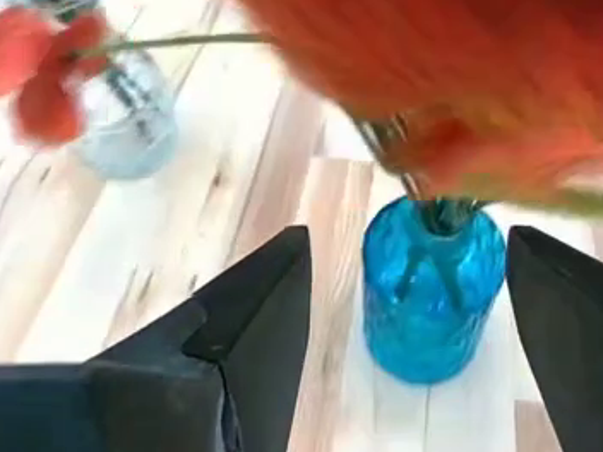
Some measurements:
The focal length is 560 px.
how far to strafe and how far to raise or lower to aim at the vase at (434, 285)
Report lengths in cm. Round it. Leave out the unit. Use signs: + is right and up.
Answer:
[2, -7]
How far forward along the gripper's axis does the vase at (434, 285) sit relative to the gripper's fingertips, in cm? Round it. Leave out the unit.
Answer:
10
